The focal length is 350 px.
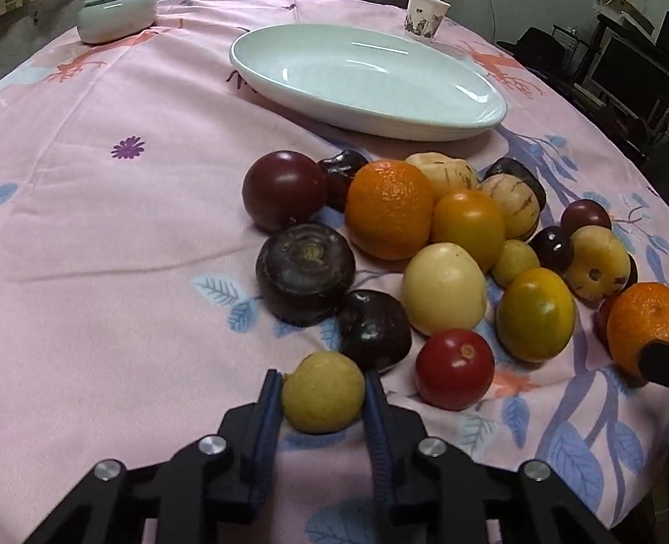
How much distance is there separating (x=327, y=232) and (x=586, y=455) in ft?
0.48

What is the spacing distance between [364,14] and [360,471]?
0.73 metres

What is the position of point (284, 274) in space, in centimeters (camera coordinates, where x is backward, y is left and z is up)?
(-13.4, 1.9, -0.1)

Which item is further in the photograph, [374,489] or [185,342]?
[185,342]

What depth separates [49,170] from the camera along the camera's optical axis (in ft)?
0.58

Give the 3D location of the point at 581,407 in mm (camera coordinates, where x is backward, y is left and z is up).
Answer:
(-111, -102, -53)

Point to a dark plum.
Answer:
[374, 331]

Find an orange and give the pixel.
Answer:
[648, 325]

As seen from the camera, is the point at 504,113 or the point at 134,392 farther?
the point at 504,113

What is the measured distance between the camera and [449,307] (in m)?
0.13

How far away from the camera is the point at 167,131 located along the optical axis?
0.22m

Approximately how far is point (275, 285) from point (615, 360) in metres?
0.16

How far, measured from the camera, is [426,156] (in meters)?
0.19

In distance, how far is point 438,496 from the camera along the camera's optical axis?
0.202 ft

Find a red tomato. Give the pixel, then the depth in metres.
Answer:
(453, 368), 0.111 metres

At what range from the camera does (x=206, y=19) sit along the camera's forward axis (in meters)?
0.43

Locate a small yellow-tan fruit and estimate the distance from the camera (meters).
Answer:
(323,395), 0.104 meters

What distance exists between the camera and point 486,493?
6.4cm

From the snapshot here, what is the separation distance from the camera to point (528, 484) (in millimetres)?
60

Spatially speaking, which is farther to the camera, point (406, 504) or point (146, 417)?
point (146, 417)

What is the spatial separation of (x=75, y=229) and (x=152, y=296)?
2.83 inches
